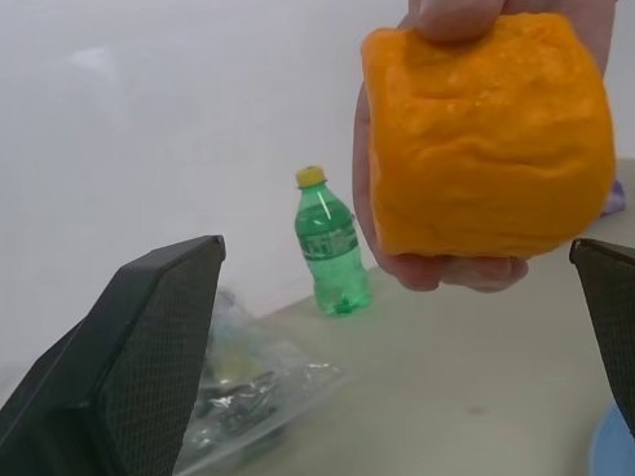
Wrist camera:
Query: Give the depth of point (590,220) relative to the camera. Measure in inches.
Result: It's roughly 4.3 in from the lens.
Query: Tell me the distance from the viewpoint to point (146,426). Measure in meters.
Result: I'd say 0.071 m.
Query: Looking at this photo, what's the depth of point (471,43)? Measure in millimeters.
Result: Roughly 108 mm from the viewpoint.
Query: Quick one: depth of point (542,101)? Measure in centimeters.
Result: It's roughly 10.1 cm from the lens.
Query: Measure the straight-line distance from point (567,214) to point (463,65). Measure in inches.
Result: Straight line: 1.5 in.
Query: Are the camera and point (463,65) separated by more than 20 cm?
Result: No.
